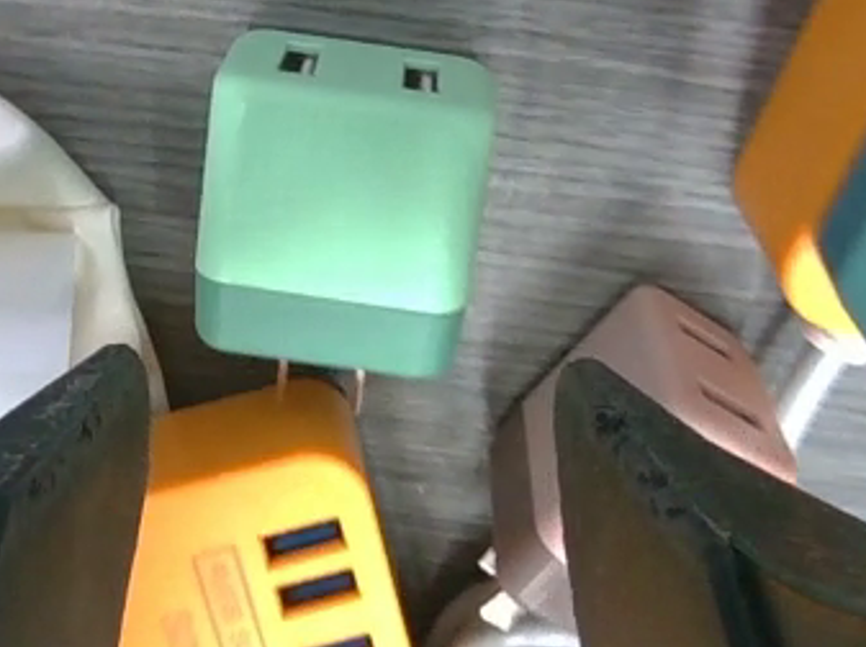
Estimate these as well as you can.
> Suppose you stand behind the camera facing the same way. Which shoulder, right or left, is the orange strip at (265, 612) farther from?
right
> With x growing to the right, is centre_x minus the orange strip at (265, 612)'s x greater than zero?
yes
